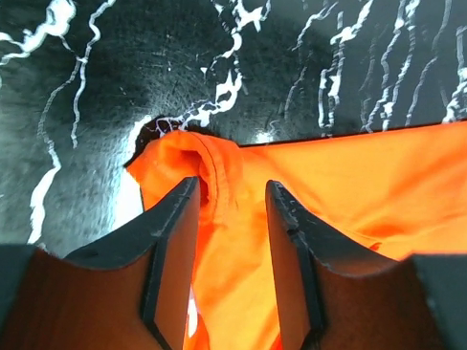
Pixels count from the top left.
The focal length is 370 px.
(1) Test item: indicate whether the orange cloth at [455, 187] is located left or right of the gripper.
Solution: right
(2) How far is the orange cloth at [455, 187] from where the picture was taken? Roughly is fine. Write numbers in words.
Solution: fifteen inches
